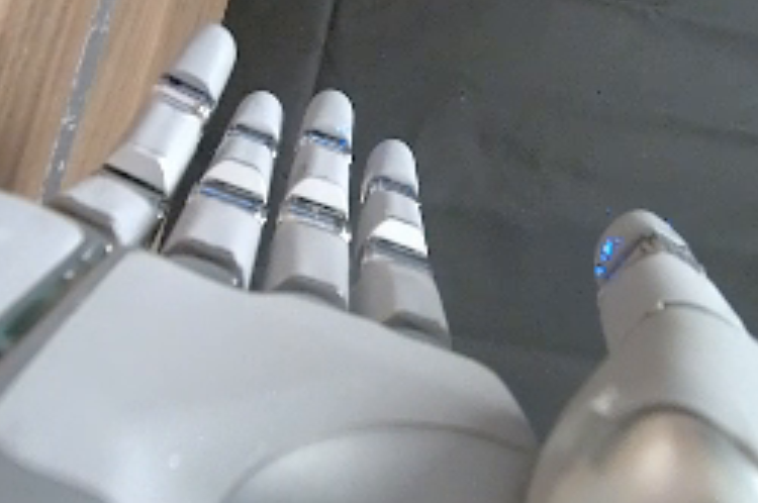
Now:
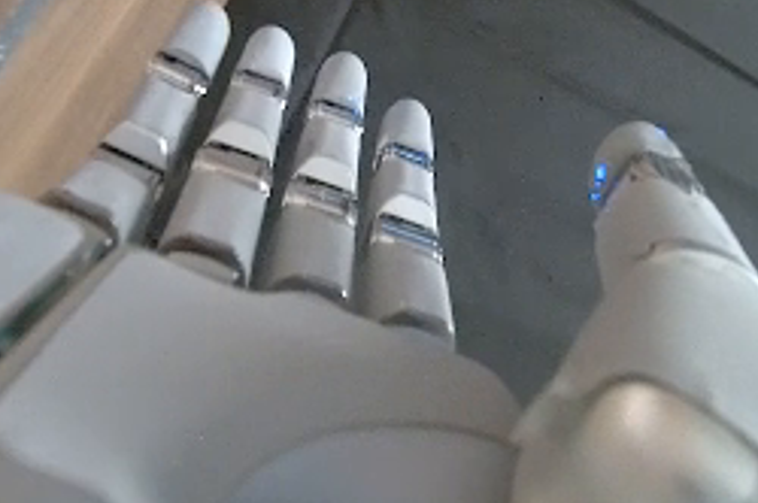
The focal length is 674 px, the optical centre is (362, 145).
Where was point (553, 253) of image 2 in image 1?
[585, 153]
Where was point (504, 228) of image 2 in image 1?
[535, 145]
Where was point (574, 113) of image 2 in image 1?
[573, 16]
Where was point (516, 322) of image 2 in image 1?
[568, 227]
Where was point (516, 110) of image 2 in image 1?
[518, 32]
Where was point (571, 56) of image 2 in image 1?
out of view
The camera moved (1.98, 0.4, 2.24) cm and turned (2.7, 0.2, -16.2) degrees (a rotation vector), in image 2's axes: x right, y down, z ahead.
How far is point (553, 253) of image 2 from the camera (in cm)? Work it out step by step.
Match in image 1: (585, 153)
Lens distortion: small, but non-square pixels can throw off triangulation
Depth ≈ 56.5 cm
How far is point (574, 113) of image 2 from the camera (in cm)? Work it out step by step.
Match in image 1: (573, 16)
Lens distortion: small, but non-square pixels can throw off triangulation
Depth ≈ 58.1 cm
